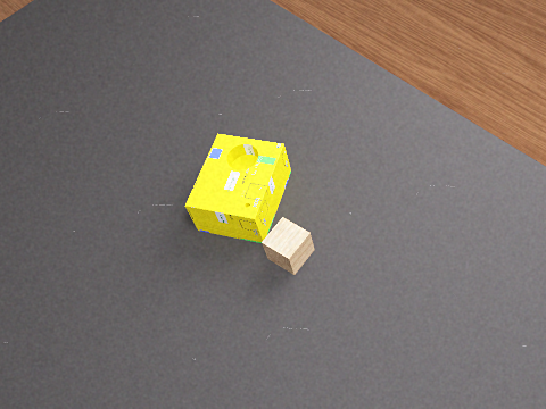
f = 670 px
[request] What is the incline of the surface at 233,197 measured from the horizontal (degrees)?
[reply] Around 0 degrees.
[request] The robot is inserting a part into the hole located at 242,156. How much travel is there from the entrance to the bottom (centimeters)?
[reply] Around 2 centimetres.
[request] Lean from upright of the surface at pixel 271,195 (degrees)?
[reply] Around 0 degrees.
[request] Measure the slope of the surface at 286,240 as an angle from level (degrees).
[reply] Around 0 degrees.
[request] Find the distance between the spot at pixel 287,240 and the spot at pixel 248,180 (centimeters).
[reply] Around 8 centimetres.
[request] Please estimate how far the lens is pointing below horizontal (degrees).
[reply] Around 55 degrees.
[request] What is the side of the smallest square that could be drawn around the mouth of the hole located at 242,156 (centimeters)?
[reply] Around 3 centimetres.
